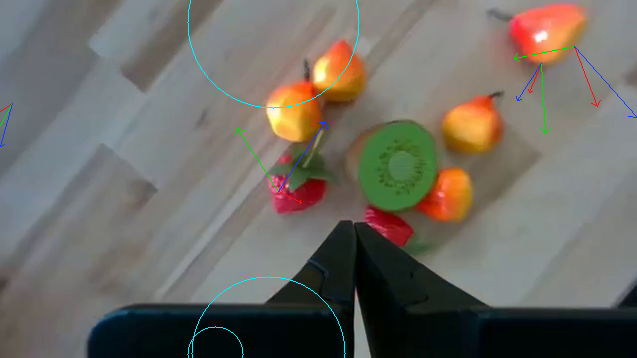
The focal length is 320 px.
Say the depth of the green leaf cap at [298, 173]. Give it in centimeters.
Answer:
17 centimetres
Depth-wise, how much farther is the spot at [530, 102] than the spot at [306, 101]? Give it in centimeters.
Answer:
3 centimetres
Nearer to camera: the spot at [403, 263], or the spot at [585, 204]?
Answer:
the spot at [403, 263]
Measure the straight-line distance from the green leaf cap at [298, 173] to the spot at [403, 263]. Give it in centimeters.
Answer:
10 centimetres
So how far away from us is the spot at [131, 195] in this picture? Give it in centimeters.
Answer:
20 centimetres
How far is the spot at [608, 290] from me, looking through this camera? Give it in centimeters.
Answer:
21 centimetres
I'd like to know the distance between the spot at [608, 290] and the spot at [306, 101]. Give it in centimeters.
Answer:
23 centimetres
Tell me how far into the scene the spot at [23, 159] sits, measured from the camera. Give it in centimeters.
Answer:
19 centimetres
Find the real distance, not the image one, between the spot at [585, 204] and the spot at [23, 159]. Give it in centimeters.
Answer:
35 centimetres
